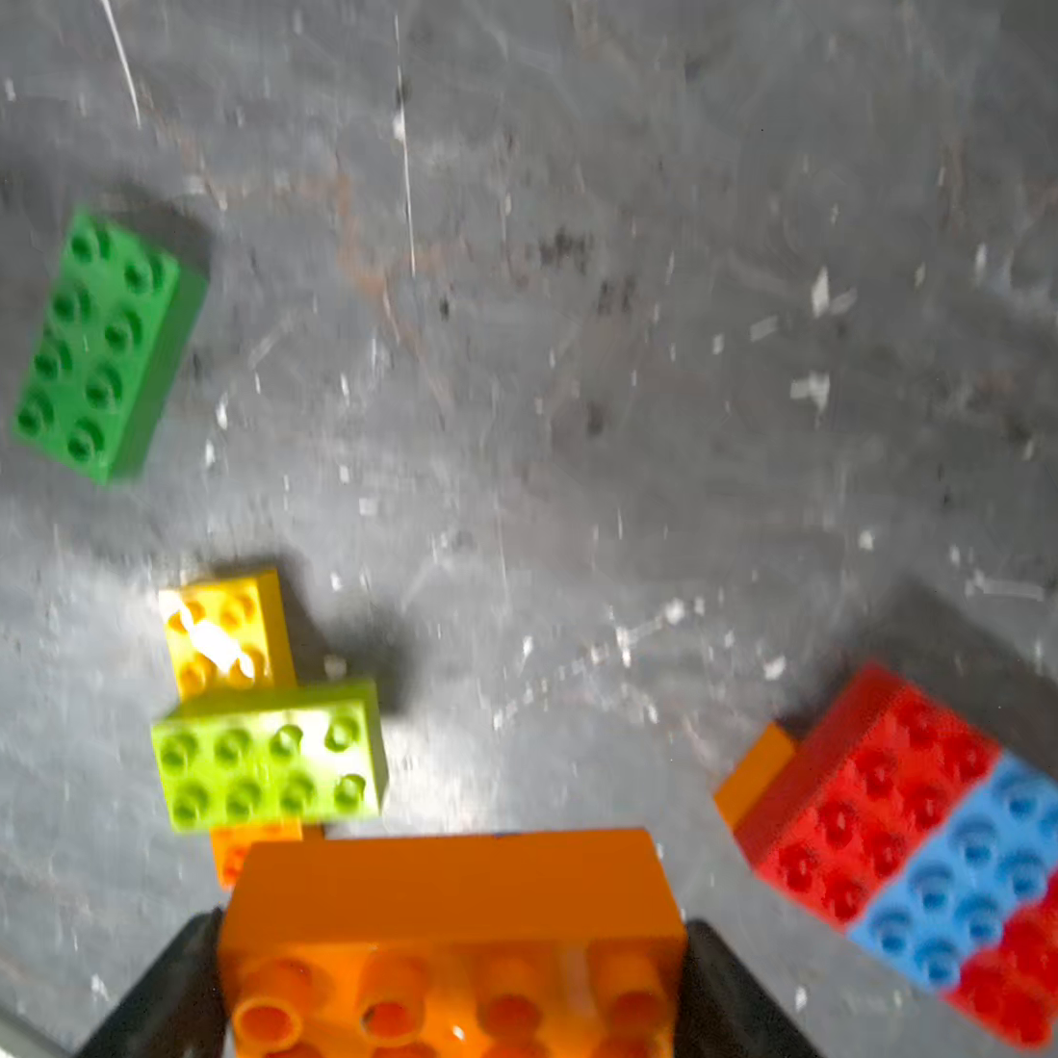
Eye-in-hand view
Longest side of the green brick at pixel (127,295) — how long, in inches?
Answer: 2.5 inches
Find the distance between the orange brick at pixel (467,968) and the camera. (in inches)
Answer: 3.3 inches
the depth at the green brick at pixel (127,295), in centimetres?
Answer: 18.0 centimetres
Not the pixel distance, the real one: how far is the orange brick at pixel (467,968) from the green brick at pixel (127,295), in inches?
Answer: 7.1 inches
